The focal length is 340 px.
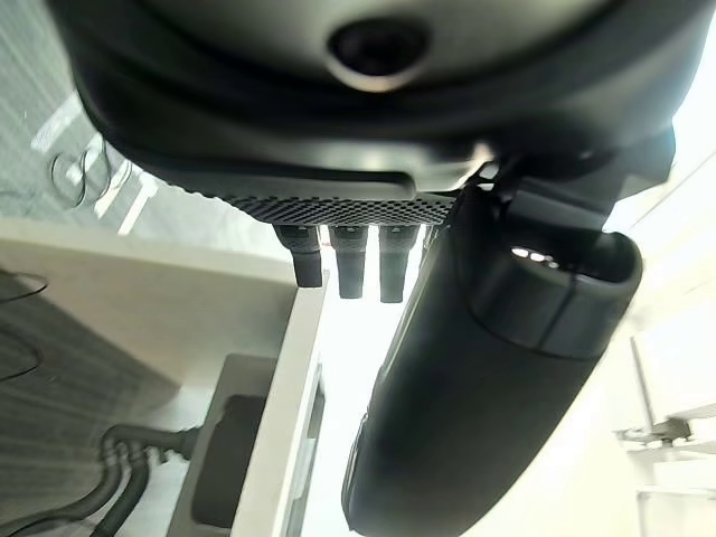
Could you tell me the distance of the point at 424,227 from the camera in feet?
0.463

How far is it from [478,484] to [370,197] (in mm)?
73

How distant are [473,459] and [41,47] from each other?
1.133 metres

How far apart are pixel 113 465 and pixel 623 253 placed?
2.885 ft

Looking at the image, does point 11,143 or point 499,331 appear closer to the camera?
point 499,331

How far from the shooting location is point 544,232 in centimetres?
6.2

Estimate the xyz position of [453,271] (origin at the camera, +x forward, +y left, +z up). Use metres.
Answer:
(0.067, -0.016, 0.002)

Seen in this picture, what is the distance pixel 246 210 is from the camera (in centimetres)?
9.7

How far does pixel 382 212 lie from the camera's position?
0.092 metres

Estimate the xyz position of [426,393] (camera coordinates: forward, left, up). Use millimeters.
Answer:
(75, -12, -25)

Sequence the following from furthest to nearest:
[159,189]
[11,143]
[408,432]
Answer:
[159,189]
[11,143]
[408,432]

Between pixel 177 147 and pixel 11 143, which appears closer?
pixel 177 147

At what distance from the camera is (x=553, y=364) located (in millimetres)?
65

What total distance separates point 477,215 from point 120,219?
1267mm

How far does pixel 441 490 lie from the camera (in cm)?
8.6

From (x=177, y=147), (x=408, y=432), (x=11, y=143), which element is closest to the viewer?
(x=177, y=147)

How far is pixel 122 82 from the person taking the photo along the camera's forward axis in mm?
52

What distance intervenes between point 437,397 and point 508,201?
0.142ft

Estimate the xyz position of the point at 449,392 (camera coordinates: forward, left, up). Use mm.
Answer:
(73, -16, -24)

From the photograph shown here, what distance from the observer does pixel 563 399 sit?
0.230 feet

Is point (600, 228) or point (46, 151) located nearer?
point (600, 228)

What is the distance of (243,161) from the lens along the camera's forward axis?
62 millimetres
